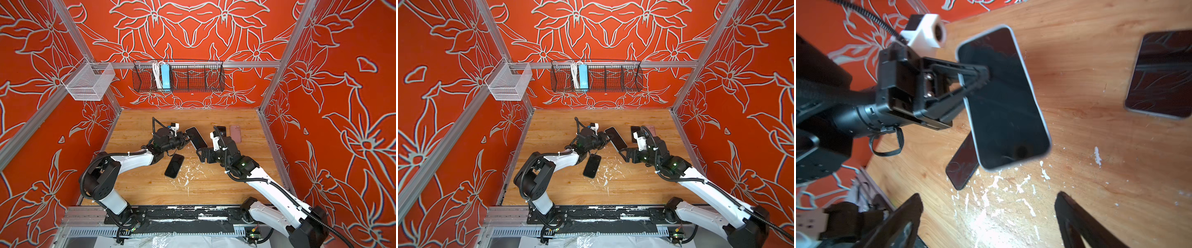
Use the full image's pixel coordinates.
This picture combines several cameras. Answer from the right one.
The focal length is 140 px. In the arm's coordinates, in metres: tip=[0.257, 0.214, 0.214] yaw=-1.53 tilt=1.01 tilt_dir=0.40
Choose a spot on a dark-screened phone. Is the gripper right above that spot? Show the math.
Dark-screened phone: pixel (1003, 100)
Spot straight below the gripper: (1042, 194)
Gap right in the picture ≈ 0.006 m (measured parallel to the ground, though from here the point appears left of the landing spot)
Gap up in the picture ≈ 0.086 m
Picture right, in the arm's axes = (cos(yaw), sin(yaw)) = (cos(-1.53), sin(-1.53)) = (0.041, -0.999)
Picture up, in the arm's axes = (-sin(yaw), cos(yaw)) = (0.999, 0.041)
Move = gap right · picture right + gap up · picture up = 0.006 · (0.041, -0.999) + 0.086 · (0.999, 0.041) = (0.086, -0.002) m
New position = tip + move = (0.257, 0.214) + (0.086, -0.002) = (0.343, 0.212) m
Distance to move = √(0.086² + (-0.002)²) = 0.086 m
Lined up (within 0.02 m)? 0.086 ≥ 0.02, so no
